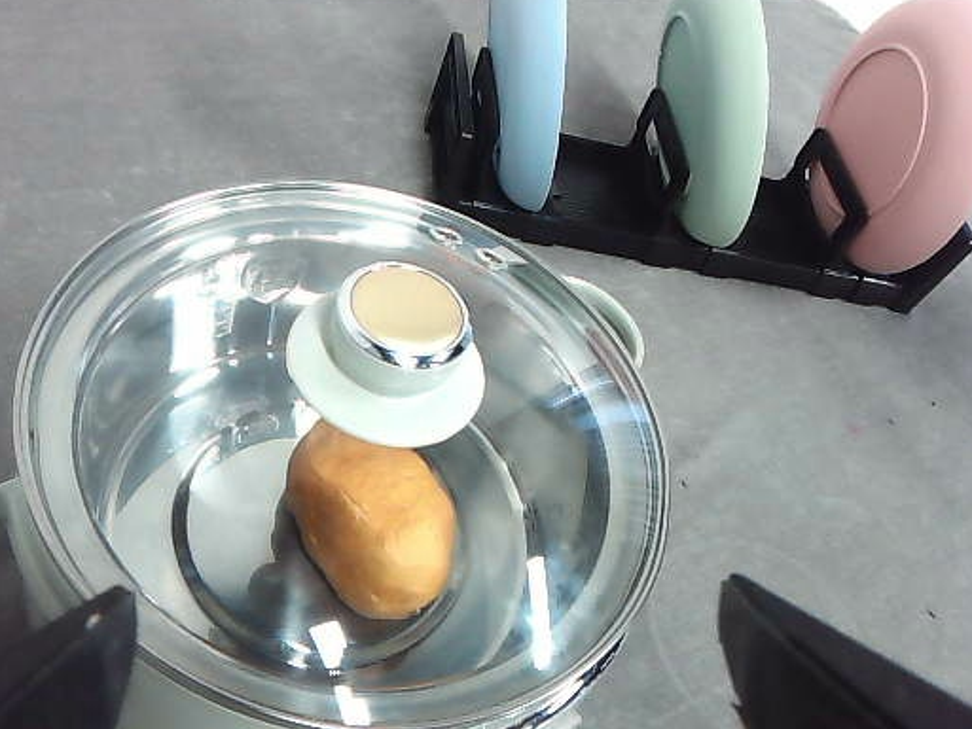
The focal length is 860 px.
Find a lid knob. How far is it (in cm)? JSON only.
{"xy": [381, 355], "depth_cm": 27.4}
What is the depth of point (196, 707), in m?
0.258
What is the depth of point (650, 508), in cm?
33.6
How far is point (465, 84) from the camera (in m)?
0.617
